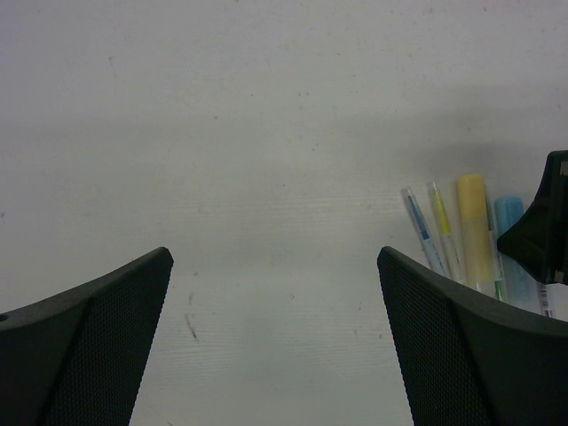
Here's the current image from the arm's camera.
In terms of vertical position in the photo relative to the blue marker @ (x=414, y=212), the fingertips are further down.
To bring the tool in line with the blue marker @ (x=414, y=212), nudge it right.
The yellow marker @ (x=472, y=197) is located 258 millimeters from the end effector's fingertips.
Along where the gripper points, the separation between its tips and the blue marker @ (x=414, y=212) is 146 millimeters.
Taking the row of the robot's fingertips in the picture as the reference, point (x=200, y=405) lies below it.
